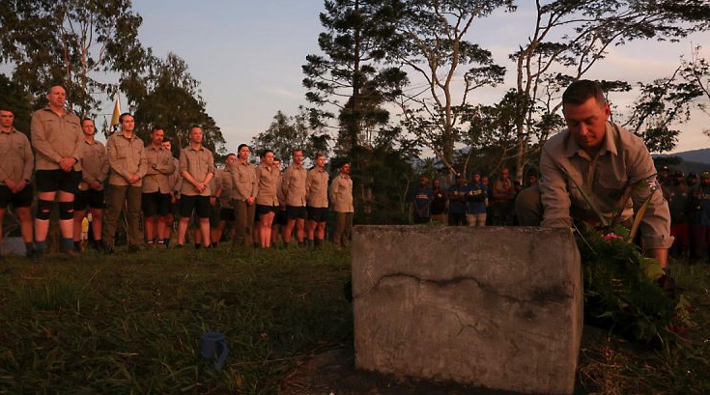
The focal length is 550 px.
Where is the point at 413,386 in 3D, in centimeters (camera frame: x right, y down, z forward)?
(26, 85, 244)

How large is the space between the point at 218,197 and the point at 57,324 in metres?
8.52

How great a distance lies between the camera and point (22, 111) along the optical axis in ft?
80.9

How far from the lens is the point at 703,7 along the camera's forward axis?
26.0 metres

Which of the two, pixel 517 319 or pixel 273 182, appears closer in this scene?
pixel 517 319

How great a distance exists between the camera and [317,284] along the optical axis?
16.0 ft

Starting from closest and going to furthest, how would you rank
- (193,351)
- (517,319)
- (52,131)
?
(517,319), (193,351), (52,131)

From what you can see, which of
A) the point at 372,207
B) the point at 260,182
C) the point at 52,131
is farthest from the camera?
the point at 372,207

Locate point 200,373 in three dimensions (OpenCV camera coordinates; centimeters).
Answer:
(-74, 85, 263)

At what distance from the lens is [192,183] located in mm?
8659

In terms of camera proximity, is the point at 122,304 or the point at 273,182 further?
the point at 273,182

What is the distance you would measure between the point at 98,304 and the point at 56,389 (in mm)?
1238

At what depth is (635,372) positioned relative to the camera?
2.52 meters

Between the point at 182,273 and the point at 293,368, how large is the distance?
9.36ft

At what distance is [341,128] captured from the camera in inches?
1173

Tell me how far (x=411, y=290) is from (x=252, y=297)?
1991mm

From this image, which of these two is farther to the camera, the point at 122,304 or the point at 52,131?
the point at 52,131

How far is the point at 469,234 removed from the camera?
2382 millimetres

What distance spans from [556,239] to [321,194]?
9.80 metres

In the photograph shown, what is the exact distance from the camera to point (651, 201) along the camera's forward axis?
3111 millimetres

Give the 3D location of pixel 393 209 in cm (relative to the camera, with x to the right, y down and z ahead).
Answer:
(210, 63, 2964)

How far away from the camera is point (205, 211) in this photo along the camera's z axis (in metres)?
8.86

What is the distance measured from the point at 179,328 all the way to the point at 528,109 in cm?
2619
